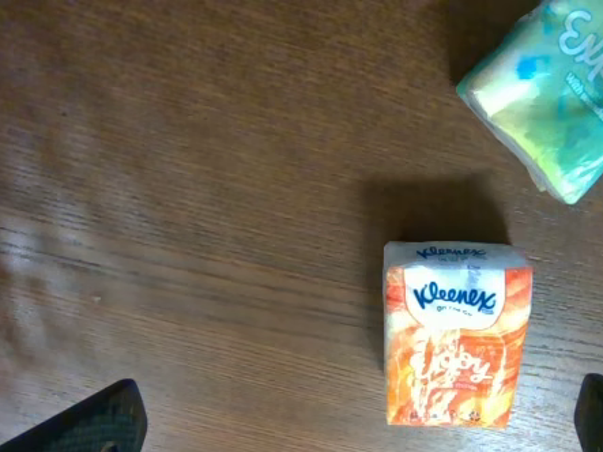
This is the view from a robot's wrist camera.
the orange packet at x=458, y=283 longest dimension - 7.4 cm
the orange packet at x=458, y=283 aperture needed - 5.0 cm
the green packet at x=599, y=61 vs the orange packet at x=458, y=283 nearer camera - The green packet
